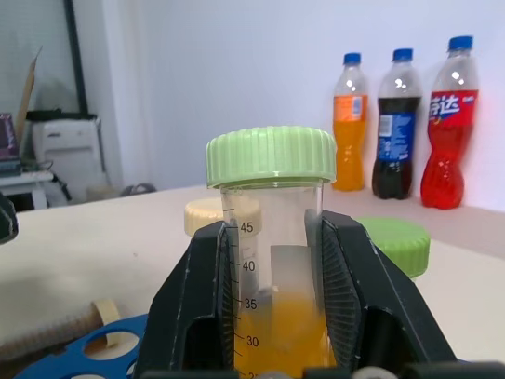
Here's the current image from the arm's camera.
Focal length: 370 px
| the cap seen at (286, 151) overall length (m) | 0.033 |
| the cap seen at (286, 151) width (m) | 0.013 |
